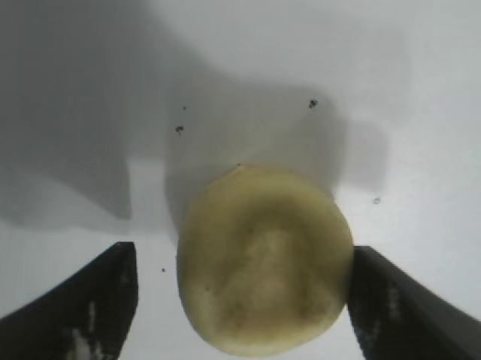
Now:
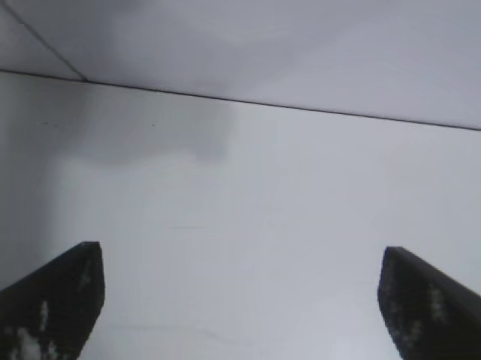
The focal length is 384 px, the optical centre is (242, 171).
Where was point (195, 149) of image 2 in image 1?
out of view
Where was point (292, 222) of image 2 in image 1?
out of view
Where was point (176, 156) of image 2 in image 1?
out of view
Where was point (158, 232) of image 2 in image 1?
out of view
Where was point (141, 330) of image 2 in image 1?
out of view
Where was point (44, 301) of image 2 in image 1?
on the gripper
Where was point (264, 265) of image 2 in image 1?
out of view
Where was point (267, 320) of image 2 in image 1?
out of view
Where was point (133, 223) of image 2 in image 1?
out of view
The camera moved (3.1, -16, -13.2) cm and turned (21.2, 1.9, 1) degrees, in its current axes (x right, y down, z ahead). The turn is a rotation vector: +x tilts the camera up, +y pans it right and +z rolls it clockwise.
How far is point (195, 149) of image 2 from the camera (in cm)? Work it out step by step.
Match in image 1: out of view, so can't triangulate
Estimated depth ≈ 30.3 cm
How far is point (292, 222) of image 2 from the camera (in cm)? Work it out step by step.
Match in image 1: out of view, so can't triangulate
Estimated depth ≈ 30.0 cm
